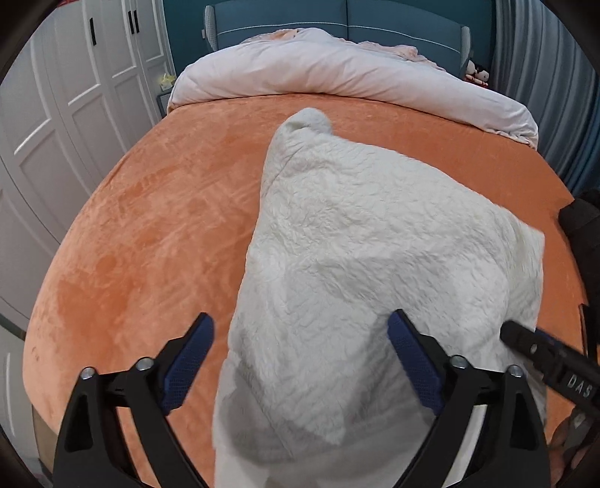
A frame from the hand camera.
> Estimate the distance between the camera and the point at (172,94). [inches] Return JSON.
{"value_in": 27}
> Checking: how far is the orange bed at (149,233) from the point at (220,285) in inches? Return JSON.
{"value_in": 7}
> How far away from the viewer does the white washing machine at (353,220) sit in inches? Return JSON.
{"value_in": null}
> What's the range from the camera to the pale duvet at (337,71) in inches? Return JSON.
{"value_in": 24}
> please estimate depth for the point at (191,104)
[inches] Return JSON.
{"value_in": 29}
